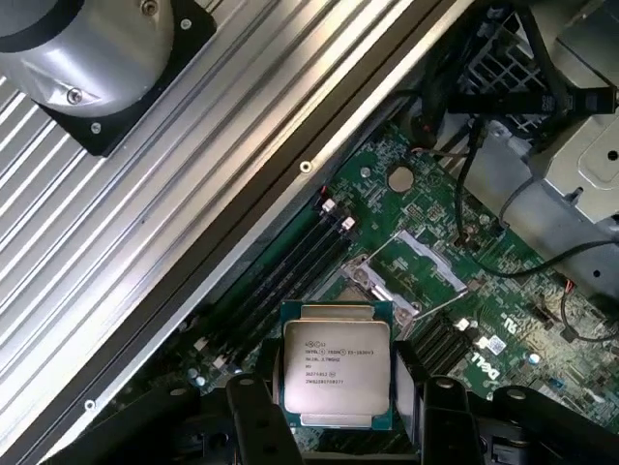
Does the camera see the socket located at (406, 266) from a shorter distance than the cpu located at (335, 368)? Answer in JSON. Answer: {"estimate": false}
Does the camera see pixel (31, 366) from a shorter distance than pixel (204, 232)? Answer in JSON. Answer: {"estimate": false}
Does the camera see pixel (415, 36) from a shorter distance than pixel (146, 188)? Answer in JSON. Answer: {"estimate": true}
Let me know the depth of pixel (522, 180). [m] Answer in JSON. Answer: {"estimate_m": 0.314}
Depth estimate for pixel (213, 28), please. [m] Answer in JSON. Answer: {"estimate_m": 0.329}
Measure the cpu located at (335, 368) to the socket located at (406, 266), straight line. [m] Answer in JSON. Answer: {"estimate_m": 0.182}
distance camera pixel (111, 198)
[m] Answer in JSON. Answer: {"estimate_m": 0.344}
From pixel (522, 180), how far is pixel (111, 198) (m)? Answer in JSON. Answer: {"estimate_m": 0.358}
